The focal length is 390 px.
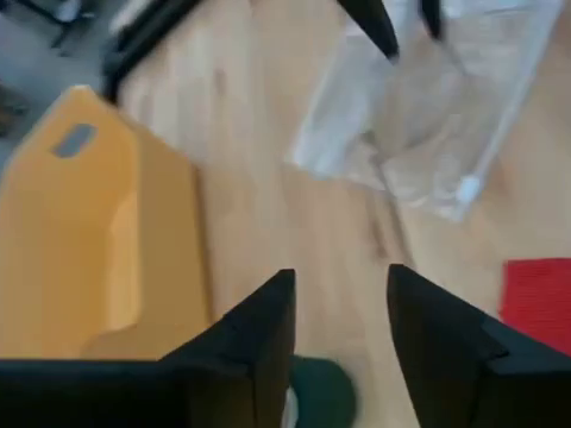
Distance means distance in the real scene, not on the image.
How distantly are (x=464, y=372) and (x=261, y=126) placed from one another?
0.32 metres

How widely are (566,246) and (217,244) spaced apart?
10.50 inches

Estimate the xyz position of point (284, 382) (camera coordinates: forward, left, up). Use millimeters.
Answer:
(82, 0, -36)

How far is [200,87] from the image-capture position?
1.485 ft

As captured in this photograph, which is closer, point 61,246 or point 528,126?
point 528,126

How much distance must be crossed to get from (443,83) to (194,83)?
307mm

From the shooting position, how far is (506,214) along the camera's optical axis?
0.671 feet

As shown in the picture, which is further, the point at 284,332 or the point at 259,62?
the point at 259,62

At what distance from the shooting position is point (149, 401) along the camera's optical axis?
35mm

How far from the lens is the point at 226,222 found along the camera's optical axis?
1.166ft

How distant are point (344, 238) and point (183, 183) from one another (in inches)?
7.14

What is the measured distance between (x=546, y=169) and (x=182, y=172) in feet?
1.00

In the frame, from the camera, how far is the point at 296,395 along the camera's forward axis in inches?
7.90

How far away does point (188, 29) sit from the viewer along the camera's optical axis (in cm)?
51.4

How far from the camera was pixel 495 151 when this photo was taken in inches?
8.57

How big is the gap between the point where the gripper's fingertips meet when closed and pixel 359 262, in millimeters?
151

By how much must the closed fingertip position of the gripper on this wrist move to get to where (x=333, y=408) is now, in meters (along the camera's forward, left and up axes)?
(0.100, -0.009, -0.087)

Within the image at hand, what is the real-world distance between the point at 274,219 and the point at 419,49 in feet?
0.55

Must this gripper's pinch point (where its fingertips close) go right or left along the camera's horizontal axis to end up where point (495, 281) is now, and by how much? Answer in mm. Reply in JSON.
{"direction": "right", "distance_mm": 95}

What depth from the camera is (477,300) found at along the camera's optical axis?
202mm

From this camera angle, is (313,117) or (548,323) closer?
(548,323)

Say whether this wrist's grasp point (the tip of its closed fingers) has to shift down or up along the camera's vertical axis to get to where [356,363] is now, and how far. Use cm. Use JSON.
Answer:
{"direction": "down", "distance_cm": 7.3}

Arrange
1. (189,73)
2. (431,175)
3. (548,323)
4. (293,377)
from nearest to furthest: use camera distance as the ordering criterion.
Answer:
(548,323), (293,377), (431,175), (189,73)

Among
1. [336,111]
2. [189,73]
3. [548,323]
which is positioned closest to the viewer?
[548,323]

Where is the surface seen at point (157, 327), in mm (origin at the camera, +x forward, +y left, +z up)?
(276, 90, -80)

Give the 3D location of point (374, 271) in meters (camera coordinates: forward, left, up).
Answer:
(0.247, -0.058, -0.037)

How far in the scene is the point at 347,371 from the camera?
24.0cm
